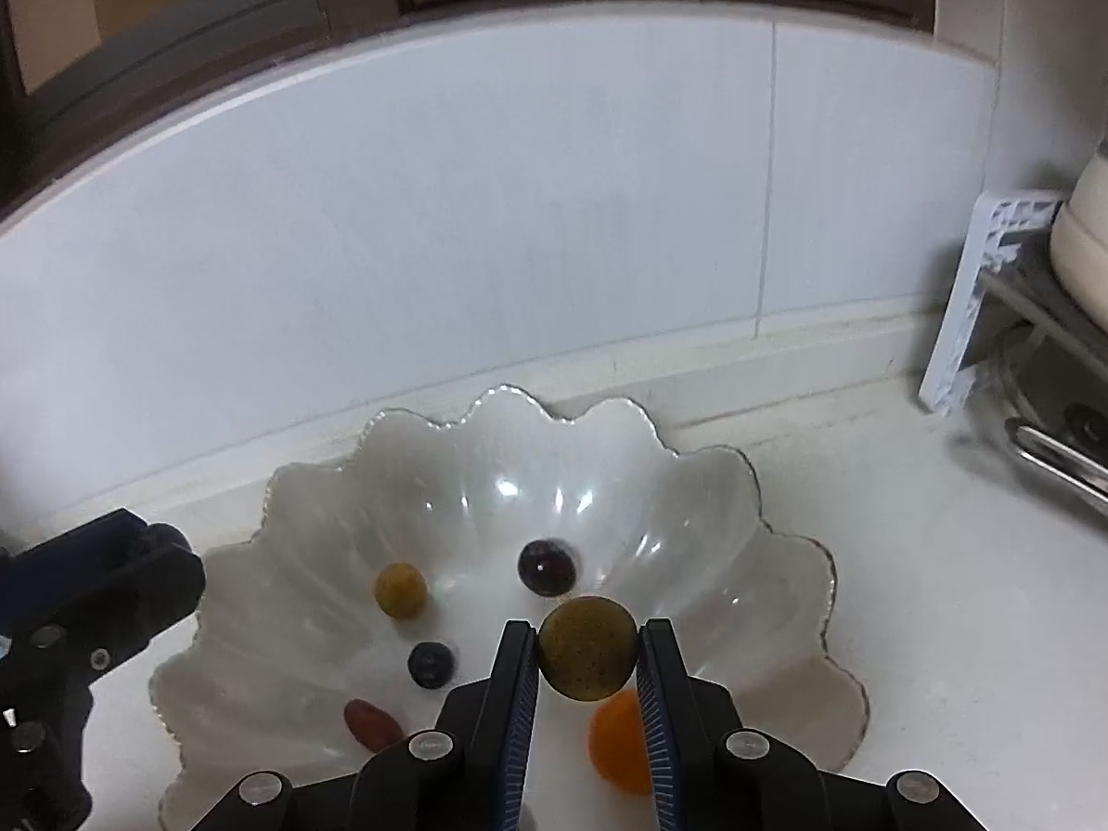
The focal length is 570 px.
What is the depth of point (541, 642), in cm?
11.5
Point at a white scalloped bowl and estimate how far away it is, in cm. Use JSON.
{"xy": [668, 533], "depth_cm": 26.5}
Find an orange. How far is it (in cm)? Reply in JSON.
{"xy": [616, 734], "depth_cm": 20.0}
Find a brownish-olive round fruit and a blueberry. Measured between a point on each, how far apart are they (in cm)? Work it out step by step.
Brownish-olive round fruit: pixel (586, 642), depth ≈ 11.2 cm
Blueberry: pixel (431, 663), depth ≈ 24.4 cm
Gap across the image ≈ 8.6 cm
Depth gap = 24.4 − 11.2 = 13.2 cm
Distance = √(gap across the image² + depth gap²) = √(8.6² + 13.2²) = 15.8 cm
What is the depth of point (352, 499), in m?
0.276
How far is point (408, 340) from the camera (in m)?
0.289
